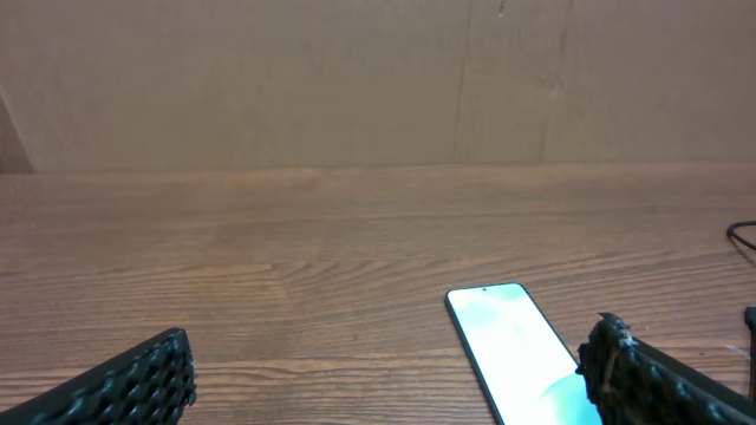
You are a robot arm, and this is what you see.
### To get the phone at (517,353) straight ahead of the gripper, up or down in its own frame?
It's down.

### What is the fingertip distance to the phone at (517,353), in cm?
Something like 22.6cm.

